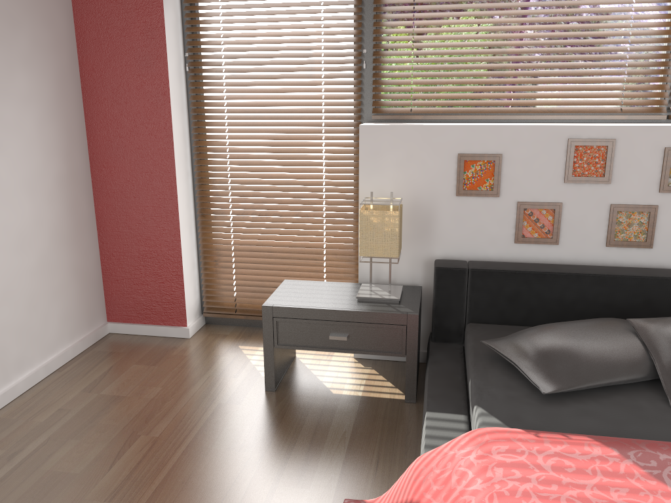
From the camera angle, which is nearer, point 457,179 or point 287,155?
point 457,179

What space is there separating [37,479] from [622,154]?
8.90ft

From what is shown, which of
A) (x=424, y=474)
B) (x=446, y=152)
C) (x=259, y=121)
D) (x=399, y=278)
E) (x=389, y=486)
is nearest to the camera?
(x=424, y=474)

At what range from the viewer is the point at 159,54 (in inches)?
116

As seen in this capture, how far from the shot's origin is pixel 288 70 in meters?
3.04

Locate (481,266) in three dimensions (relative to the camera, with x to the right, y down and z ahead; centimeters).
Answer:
(67, 7, 267)

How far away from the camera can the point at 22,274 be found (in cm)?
270

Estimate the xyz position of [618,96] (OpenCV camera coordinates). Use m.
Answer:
(1.36, -0.74, 2.79)

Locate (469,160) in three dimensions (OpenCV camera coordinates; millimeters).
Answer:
(627, -425, 2720)

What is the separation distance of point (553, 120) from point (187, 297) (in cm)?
218

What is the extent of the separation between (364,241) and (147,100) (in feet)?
4.60

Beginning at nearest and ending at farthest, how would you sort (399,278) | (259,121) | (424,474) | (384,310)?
(424,474)
(384,310)
(399,278)
(259,121)

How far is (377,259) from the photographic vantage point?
115 inches

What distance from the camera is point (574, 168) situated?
8.69 feet

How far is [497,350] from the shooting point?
228 centimetres

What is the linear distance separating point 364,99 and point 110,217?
1.54 m

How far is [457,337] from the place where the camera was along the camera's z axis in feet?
9.03

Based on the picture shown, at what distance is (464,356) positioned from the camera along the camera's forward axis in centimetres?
269

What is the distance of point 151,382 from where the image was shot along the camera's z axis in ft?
9.19

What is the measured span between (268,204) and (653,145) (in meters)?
1.91

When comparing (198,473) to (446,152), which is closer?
(198,473)

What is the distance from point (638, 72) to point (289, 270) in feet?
6.66
